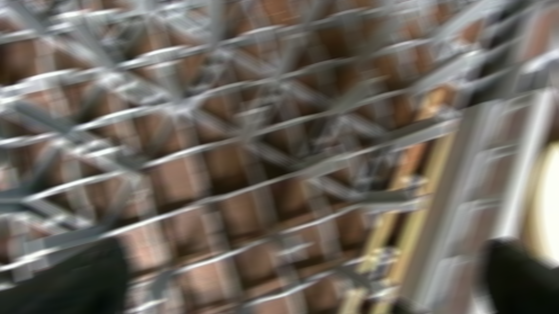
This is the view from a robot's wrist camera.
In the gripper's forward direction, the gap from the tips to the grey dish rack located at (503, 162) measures 13.6 cm.
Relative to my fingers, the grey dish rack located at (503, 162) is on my right.
